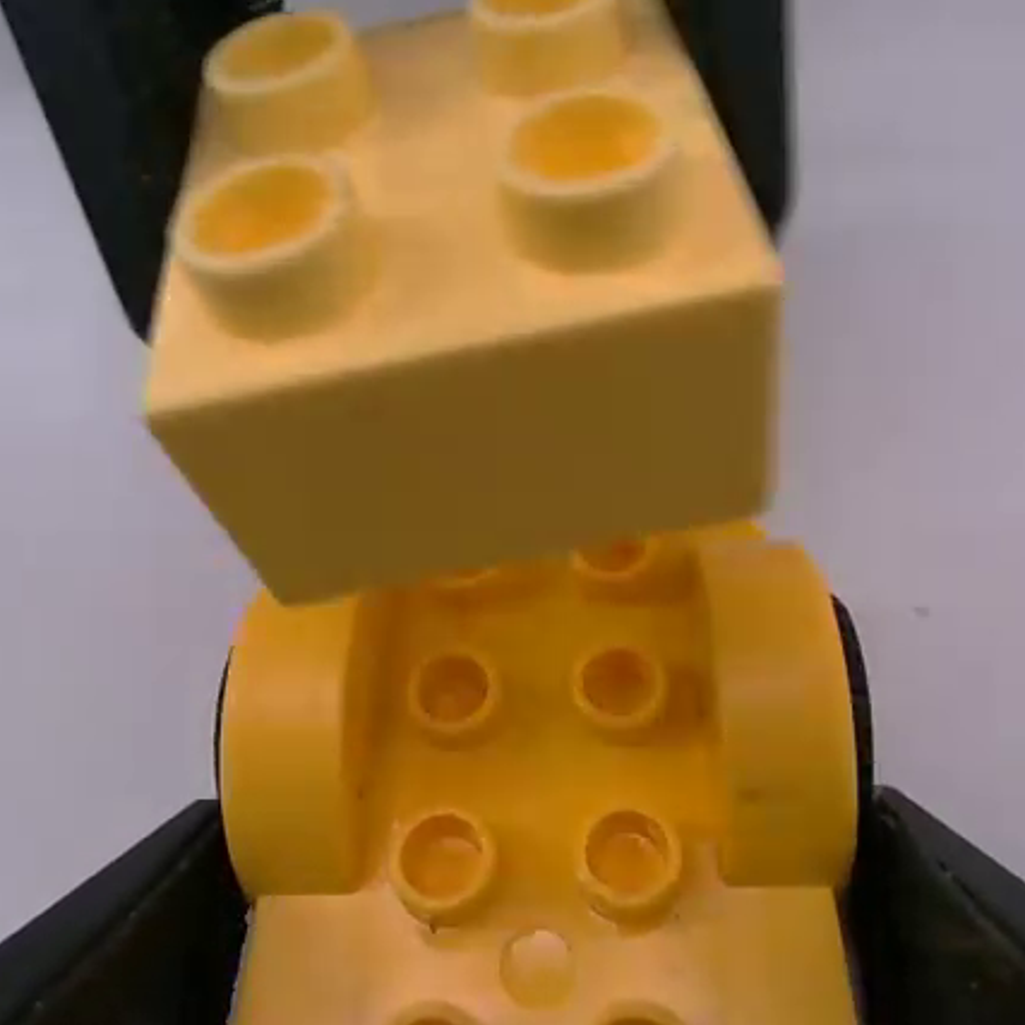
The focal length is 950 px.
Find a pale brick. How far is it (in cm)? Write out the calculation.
Pixel: (490, 430)
Edge pixels: (151, 333), (757, 213)
Apparent size = √((757 − 151)² + (333 − 213)²) = 618 px
Real size ≈ 3.1 cm
Depth = focal length × real size / apparent size = 950 × 3.1 / 618 = 4.8 cm
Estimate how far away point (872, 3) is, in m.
0.212
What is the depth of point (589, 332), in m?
0.045
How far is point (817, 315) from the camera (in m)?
0.150
